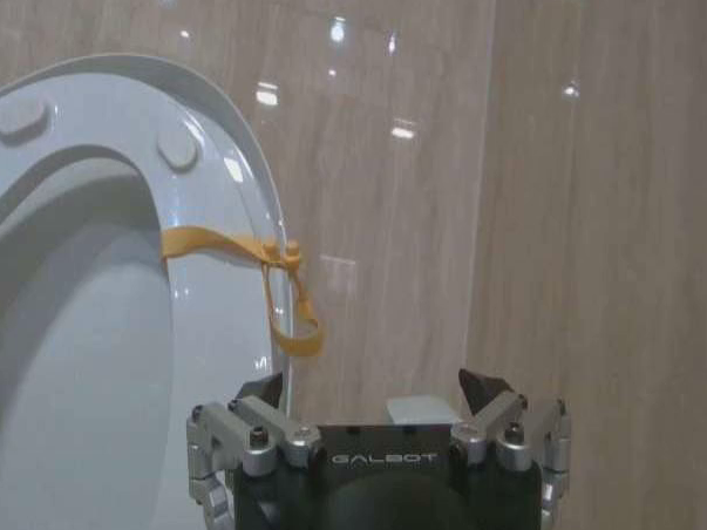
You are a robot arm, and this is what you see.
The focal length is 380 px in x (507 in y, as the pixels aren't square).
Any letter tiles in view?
nope
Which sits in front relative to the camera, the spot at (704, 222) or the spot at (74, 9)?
The nearer one is the spot at (704, 222).
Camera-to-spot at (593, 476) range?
I'd say 39.1 cm.
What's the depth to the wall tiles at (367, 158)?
About 67.5 cm from the camera.
